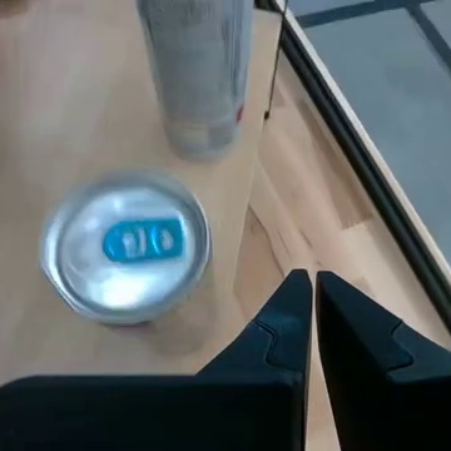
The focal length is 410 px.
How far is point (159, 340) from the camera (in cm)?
24.5
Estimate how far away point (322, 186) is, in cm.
46.7
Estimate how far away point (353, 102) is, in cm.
161.0
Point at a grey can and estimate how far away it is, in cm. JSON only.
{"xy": [127, 242], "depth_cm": 12.9}
